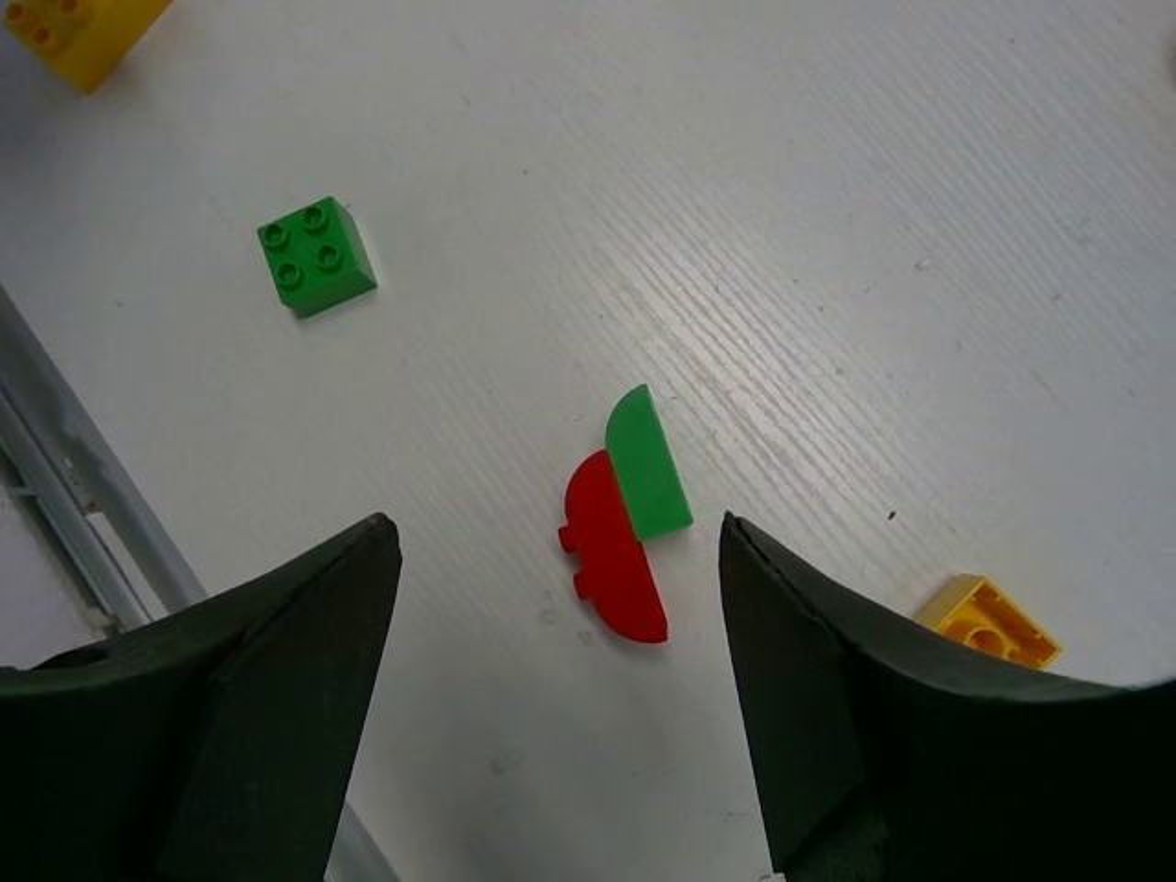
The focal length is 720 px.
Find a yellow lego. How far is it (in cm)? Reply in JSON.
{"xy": [974, 614], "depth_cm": 22.8}
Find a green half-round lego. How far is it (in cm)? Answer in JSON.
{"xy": [634, 436], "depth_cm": 23.0}
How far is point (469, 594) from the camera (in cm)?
26.3
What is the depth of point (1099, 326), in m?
0.249
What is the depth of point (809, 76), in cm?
26.9
